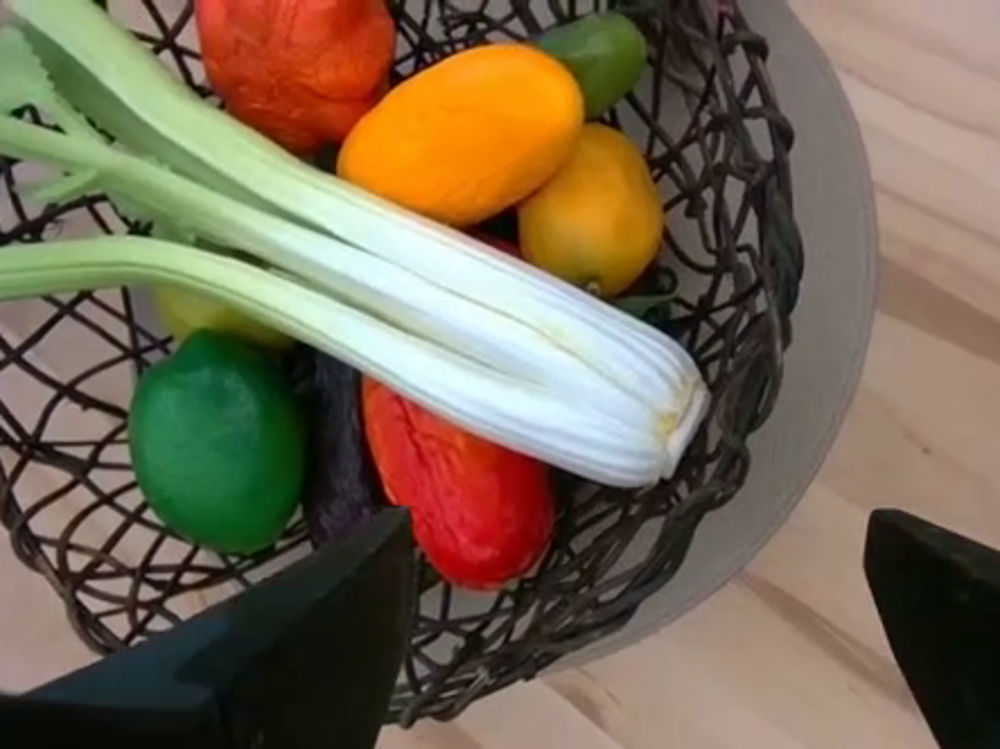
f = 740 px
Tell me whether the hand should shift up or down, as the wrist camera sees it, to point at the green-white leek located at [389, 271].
Up

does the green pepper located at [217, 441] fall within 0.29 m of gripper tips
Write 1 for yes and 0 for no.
1

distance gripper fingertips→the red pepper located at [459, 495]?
0.153 m

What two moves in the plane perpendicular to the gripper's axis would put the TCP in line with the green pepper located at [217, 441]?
0.147 m left, then 0.048 m down

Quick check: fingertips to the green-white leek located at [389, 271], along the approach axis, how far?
0.151 m

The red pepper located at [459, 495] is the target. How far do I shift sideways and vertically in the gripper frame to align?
0.054 m left, then 0.059 m down

